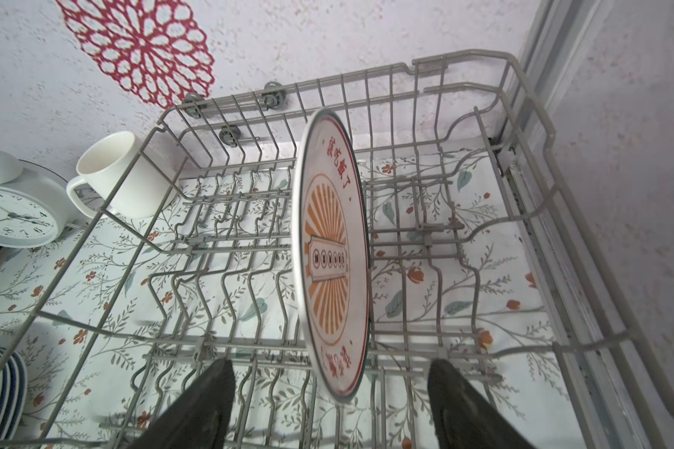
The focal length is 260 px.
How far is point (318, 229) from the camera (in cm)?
16.1
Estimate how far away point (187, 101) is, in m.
0.38
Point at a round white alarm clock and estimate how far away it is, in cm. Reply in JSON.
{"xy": [25, 207], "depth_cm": 35.6}
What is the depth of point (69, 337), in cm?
31.2
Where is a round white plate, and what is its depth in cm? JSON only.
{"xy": [328, 221], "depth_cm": 18.0}
